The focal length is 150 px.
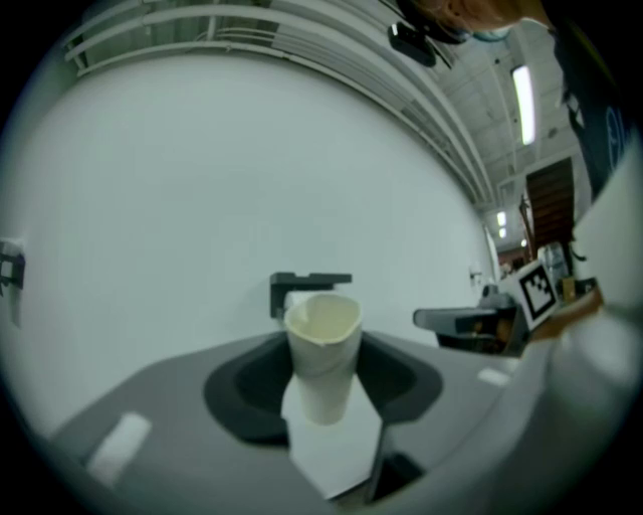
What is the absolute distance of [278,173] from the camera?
0.399 meters

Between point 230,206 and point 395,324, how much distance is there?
0.624 meters

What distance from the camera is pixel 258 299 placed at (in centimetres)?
30.9

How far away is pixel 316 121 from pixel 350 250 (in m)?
0.611

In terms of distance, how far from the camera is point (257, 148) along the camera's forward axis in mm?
385

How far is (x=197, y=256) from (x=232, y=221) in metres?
0.110

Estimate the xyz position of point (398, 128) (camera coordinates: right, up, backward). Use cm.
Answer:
(71.1, 122.4, -109.0)

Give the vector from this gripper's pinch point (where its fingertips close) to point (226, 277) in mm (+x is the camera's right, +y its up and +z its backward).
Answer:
(-212, 11, -177)

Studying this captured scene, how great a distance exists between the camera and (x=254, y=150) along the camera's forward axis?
1.241ft

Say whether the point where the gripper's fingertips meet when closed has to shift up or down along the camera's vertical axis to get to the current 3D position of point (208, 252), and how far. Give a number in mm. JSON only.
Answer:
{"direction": "up", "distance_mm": 63}

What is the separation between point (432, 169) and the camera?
3.957ft

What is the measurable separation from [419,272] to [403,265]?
132mm

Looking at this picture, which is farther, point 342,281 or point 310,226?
point 310,226

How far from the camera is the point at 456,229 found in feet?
3.694

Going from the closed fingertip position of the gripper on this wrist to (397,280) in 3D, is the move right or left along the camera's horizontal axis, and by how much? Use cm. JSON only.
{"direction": "right", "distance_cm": 27.1}

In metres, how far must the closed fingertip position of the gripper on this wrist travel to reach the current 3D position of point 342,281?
0.200

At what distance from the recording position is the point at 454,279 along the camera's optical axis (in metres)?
0.862

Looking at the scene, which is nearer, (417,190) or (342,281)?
(342,281)

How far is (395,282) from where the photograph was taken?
526 millimetres

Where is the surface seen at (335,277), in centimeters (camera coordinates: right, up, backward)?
(2.3, -4.0, -29.9)

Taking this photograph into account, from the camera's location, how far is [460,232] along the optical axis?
118.7cm

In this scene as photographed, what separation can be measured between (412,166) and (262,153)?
1.050 metres

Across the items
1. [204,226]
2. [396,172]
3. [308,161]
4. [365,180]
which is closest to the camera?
[204,226]

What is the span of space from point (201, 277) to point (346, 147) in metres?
0.713

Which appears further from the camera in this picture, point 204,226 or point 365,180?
point 365,180

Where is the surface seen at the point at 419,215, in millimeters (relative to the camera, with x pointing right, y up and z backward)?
(538, 233, -752)

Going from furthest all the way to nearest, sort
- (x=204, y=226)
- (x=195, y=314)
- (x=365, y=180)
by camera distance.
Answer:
1. (x=365, y=180)
2. (x=204, y=226)
3. (x=195, y=314)
